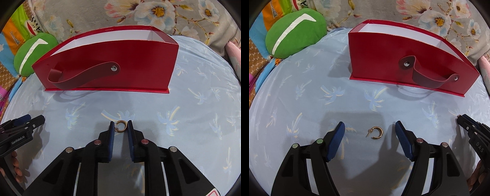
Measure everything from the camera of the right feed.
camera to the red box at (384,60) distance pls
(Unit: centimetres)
14.0 centimetres
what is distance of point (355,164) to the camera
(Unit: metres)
0.092 metres
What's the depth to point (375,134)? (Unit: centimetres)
11.8 centimetres
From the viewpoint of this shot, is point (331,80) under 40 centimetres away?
yes
